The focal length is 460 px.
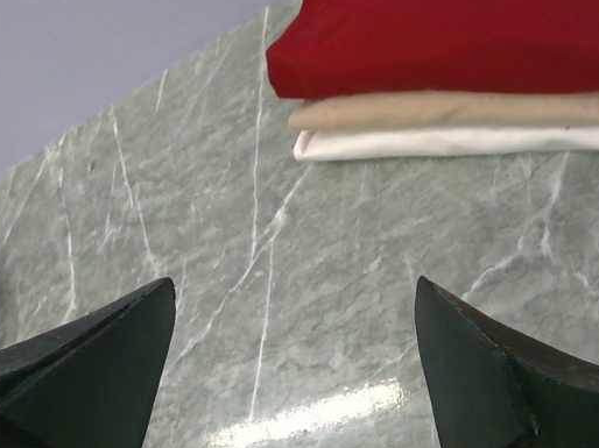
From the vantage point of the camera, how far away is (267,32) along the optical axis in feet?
1.701

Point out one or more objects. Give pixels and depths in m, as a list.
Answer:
- folded dark red t-shirt (474, 21): 0.292 m
- cream-white t-shirt (463, 141): 0.339 m

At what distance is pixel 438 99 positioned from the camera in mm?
323

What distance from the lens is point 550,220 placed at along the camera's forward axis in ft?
1.024

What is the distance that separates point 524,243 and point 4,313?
0.573 metres

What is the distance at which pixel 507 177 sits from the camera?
13.25 inches

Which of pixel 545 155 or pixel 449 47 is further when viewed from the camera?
pixel 545 155

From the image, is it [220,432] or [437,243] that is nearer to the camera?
[437,243]

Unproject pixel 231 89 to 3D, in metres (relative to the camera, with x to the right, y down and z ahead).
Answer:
(-0.075, -0.150, 0.513)

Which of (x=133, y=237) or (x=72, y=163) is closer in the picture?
(x=133, y=237)

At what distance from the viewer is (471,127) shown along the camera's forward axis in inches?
13.02

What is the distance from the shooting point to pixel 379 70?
318 mm

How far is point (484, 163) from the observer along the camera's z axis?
34.9 cm

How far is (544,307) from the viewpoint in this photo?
294mm

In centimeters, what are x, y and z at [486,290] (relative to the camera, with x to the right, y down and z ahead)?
(13.0, 4.6, 31.4)

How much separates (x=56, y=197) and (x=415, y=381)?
1.638 ft

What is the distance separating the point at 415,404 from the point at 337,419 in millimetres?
59

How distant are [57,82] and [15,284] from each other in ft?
0.839
